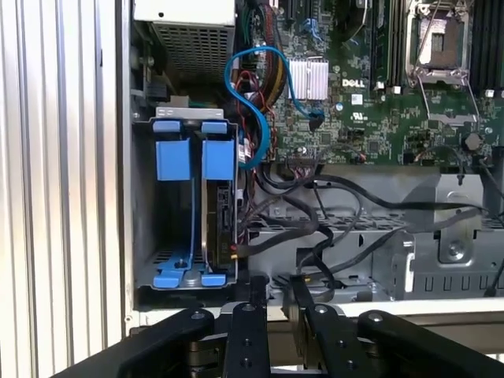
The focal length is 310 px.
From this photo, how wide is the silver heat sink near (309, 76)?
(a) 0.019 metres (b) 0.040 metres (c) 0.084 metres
b

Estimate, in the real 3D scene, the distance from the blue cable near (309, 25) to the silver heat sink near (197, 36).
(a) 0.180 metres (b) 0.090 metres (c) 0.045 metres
a

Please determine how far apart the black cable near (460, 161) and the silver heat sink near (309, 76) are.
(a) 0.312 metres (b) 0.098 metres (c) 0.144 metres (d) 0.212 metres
d

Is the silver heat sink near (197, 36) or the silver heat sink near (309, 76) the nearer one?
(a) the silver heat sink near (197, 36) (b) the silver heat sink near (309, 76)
a

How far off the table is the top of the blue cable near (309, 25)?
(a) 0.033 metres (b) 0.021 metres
b

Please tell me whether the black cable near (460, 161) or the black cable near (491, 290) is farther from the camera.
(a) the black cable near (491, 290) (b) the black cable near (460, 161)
b

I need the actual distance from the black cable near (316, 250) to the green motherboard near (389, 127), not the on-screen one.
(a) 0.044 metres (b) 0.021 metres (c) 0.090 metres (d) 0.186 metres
d

